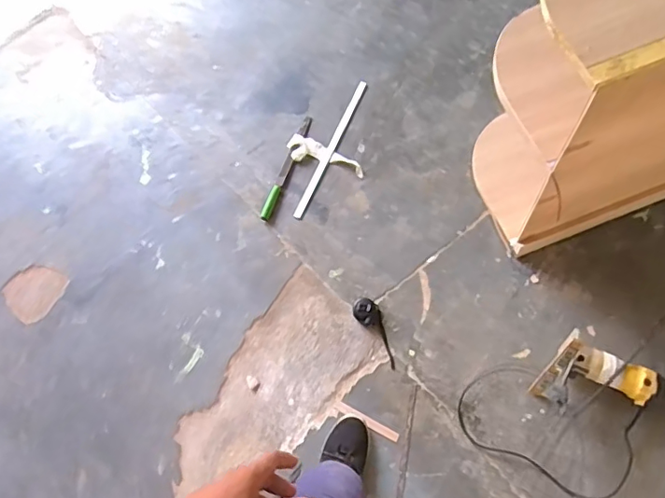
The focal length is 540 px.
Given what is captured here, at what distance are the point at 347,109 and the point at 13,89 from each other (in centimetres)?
130.9

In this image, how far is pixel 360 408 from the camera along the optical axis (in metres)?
1.314

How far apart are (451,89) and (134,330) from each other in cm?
117.6

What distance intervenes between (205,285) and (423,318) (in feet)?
2.010

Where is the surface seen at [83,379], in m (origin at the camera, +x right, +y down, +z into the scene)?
(-0.668, 0.350, 1.437)

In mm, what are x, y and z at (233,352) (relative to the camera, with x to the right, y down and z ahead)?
(-263, 273, 1416)

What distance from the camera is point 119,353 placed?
1.461 metres

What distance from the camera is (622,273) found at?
53.79 inches

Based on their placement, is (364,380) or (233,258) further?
(233,258)

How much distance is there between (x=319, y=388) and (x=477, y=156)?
2.581 ft

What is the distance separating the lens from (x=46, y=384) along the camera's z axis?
143.7 cm

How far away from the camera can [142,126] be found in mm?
1803

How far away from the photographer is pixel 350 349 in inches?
54.24

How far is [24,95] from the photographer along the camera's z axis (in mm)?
1989

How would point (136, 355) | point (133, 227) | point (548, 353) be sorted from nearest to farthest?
point (548, 353) → point (136, 355) → point (133, 227)

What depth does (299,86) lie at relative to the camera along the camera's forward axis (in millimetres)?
1761

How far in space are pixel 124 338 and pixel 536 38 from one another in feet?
4.161

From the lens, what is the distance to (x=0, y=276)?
1.602 metres

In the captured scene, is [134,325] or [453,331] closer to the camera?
[453,331]

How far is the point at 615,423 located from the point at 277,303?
865 mm

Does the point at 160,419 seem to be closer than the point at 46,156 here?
Yes

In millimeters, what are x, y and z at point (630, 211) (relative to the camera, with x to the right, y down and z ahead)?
(783, -99, 1405)

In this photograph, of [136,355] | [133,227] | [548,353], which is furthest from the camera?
[133,227]
